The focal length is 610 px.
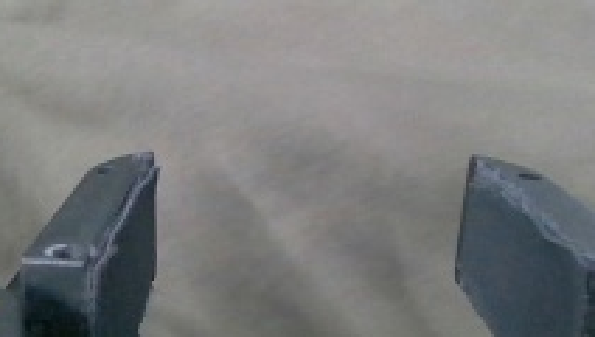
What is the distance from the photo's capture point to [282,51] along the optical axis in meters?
0.187

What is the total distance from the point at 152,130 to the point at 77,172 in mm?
25

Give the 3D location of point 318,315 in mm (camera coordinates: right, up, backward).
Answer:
(5, -34, -144)

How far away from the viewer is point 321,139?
0.167m

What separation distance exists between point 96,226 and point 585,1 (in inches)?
6.46

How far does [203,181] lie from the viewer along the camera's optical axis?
16.5 centimetres

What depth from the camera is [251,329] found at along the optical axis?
0.473ft

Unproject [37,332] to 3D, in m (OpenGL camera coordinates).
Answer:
(-0.029, -0.018, -0.067)

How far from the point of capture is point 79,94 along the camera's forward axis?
0.606 feet

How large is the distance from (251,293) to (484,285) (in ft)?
0.224

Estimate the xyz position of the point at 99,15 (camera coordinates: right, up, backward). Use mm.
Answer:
(-68, 53, -204)

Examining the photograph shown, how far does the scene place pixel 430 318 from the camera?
14.2 cm

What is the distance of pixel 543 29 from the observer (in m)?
0.181

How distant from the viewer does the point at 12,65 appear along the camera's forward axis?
7.64 inches

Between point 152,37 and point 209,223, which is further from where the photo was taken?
point 152,37

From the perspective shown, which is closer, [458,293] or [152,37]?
[458,293]

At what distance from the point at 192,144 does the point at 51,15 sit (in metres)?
0.083

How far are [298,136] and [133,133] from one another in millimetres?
49

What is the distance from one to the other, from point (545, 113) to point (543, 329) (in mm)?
99

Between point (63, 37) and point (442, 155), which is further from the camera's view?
point (63, 37)

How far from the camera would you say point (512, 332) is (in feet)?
0.284
